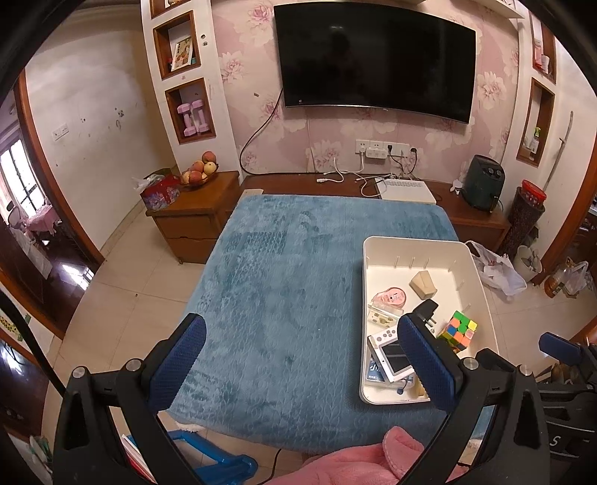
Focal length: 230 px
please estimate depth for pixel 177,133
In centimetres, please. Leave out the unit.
116.5
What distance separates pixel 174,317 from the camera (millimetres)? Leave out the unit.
1190
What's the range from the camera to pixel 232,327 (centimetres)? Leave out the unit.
42.7
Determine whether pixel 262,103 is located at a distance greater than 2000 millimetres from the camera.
No.
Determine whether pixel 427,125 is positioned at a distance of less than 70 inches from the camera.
Yes.
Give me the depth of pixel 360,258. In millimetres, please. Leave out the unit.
524
